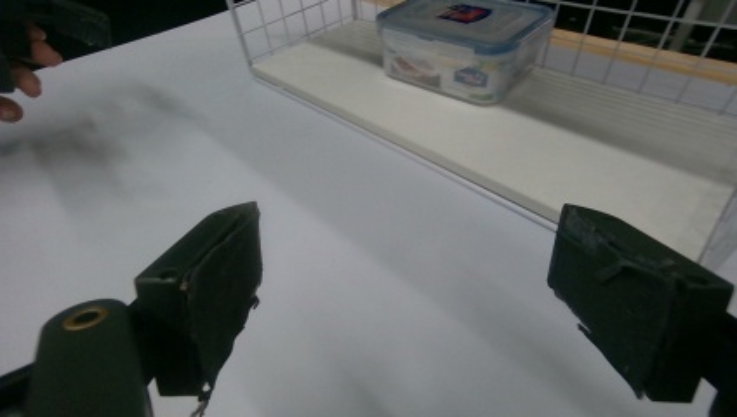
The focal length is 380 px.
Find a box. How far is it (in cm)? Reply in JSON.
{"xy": [461, 46], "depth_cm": 26.5}
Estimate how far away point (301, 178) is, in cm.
27.3
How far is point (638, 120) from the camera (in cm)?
26.4
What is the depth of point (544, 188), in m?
0.23
